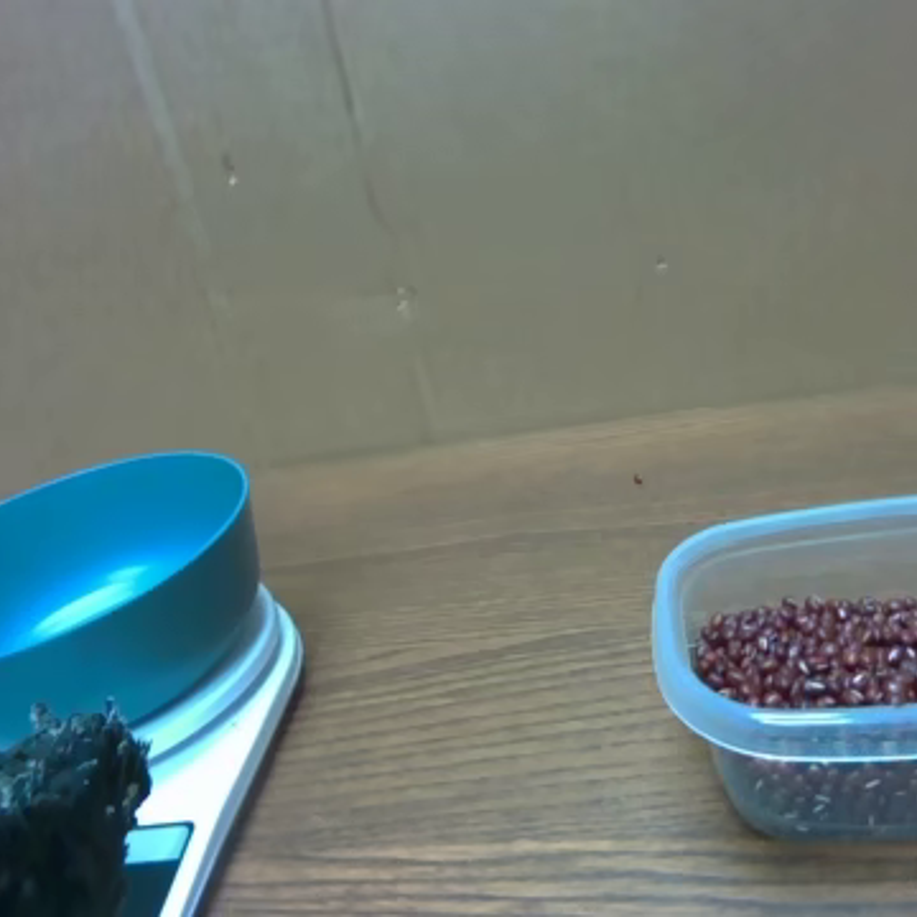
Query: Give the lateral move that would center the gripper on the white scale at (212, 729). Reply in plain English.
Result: Looks like 147 mm left.
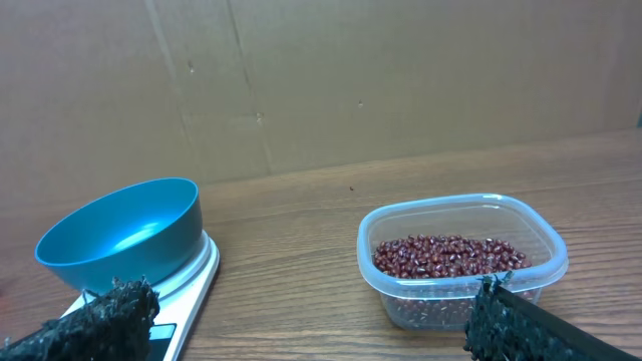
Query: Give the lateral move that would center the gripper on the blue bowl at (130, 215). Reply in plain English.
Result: Looks like 249 mm left.
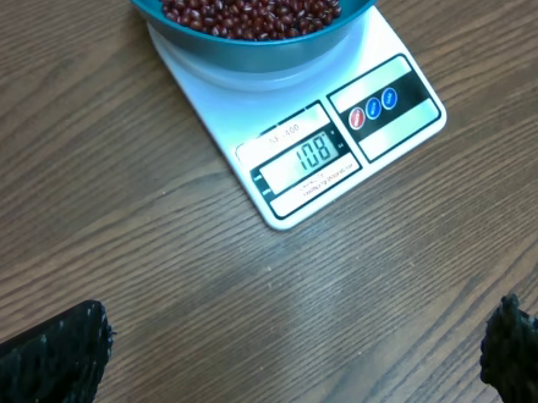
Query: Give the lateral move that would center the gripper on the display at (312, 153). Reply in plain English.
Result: Looks like 5 mm right.
